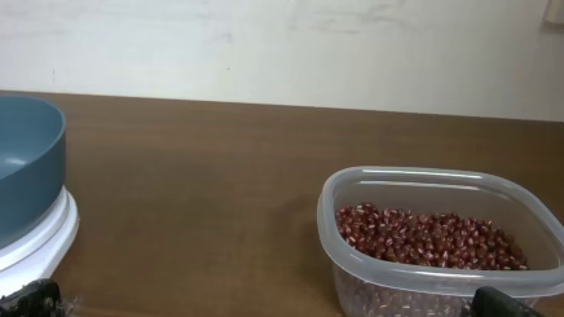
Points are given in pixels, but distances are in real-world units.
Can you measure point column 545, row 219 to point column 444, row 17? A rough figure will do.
35 cm.
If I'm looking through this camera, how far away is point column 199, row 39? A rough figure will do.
58 cm.
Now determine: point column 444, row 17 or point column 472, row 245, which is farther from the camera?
Point column 444, row 17.
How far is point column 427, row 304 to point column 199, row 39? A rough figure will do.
46 cm.
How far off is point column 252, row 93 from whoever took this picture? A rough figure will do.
62 cm.
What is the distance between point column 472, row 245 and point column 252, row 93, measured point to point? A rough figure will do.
39 cm.
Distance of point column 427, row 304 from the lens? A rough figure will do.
27 cm.
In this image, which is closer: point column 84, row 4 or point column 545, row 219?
Point column 545, row 219.
